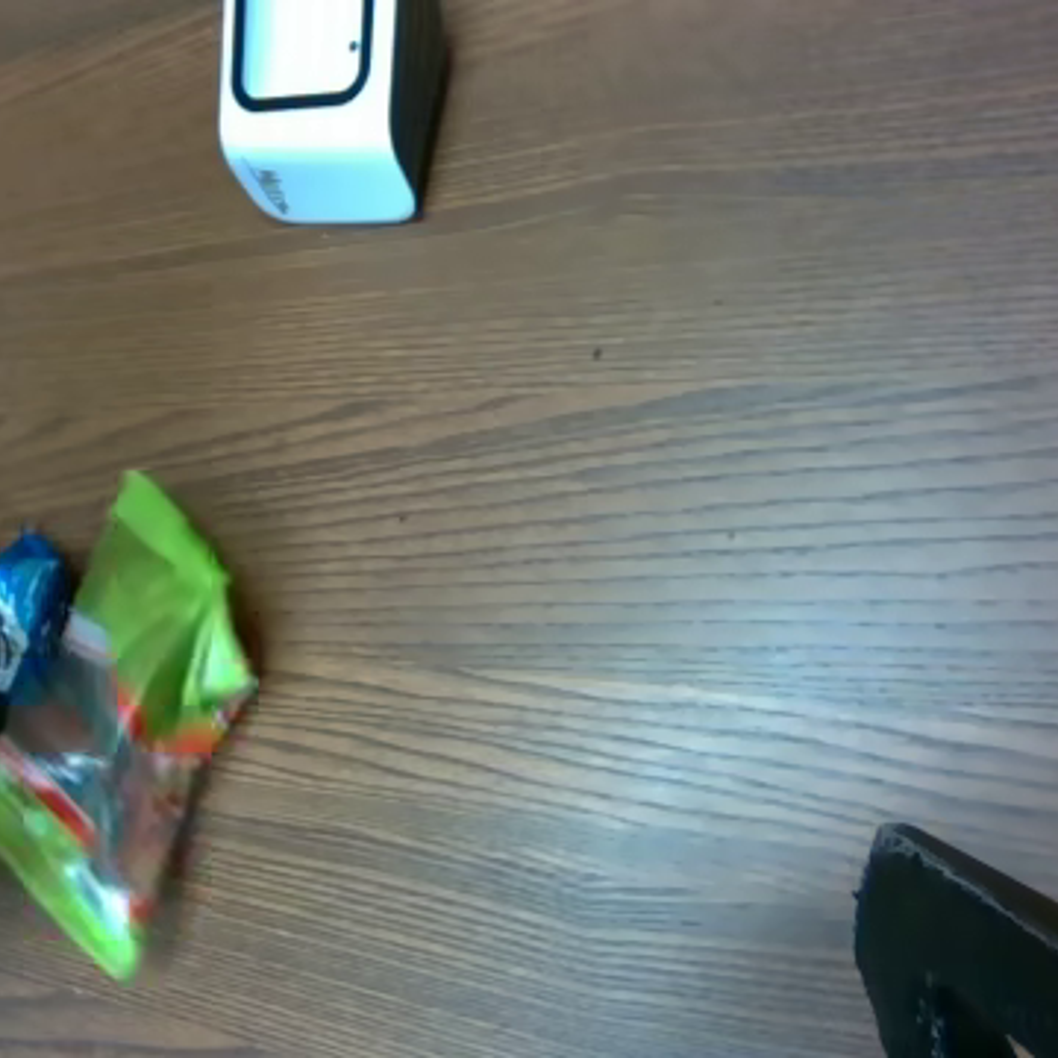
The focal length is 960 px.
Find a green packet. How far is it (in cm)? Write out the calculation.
Position in the image: (77, 789)
Endpoints: (27, 887), (225, 571)
Span in pixels = √((225 - 27)² + (887 - 571)²) = 373 px
Real span ≈ 16.6 cm
Distance from the camera = focal length × real span / span in pixels = 960 × 16.6 / 373 = 42.7 cm
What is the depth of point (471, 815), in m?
0.383
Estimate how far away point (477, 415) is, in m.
0.423
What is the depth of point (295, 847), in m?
0.410
